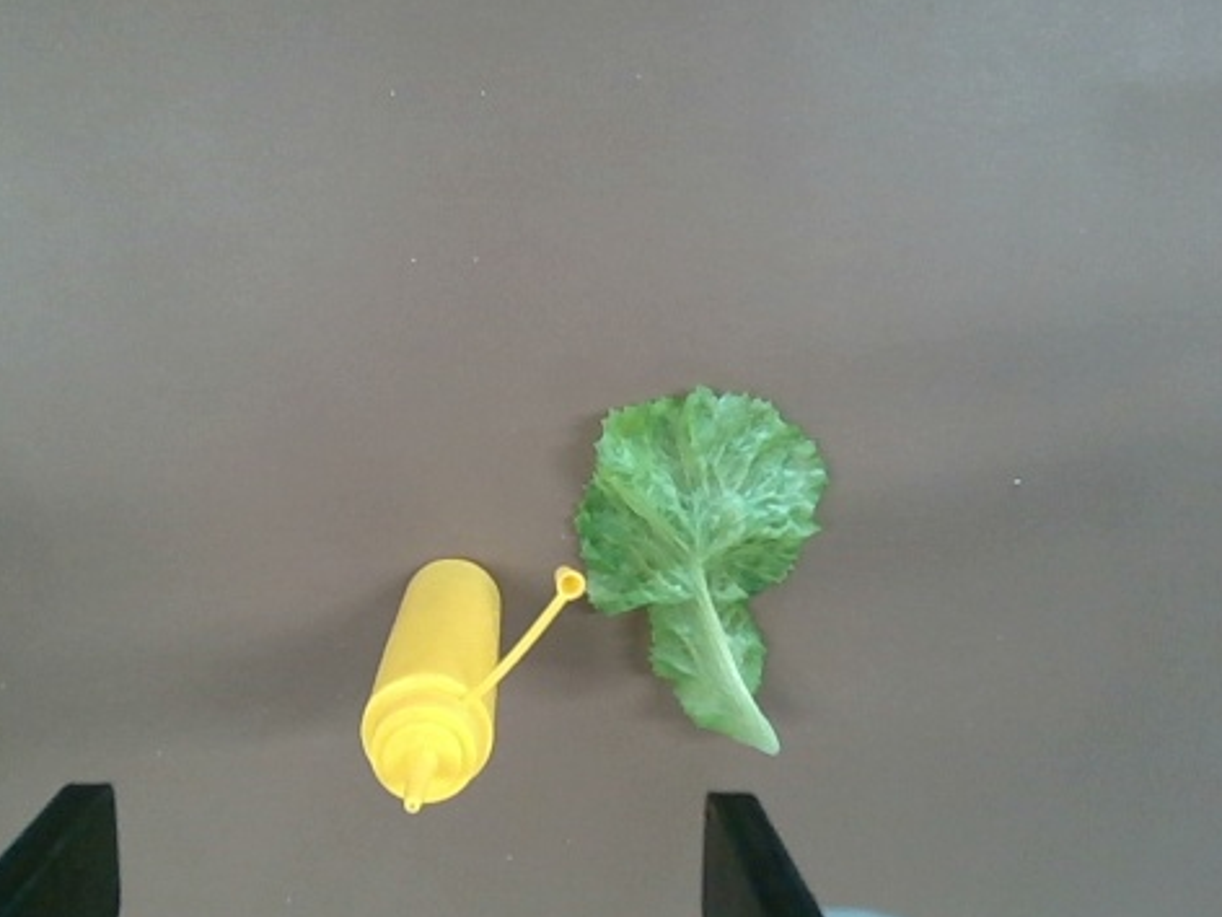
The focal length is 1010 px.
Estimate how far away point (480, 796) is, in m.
0.516
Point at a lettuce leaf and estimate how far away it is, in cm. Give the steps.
Pixel: (700, 498)
Endpoints: (668, 679), (720, 393)
Apparent size = √((720 - 668)² + (679 - 393)²) = 291 px
Physical size ≈ 13.7 cm
Depth = focal length × physical size / apparent size = 1010 × 13.7 / 291 = 47.5 cm
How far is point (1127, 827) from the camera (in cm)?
50.9
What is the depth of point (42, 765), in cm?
52.0
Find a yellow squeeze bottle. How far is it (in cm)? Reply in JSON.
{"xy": [431, 716], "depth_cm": 34.5}
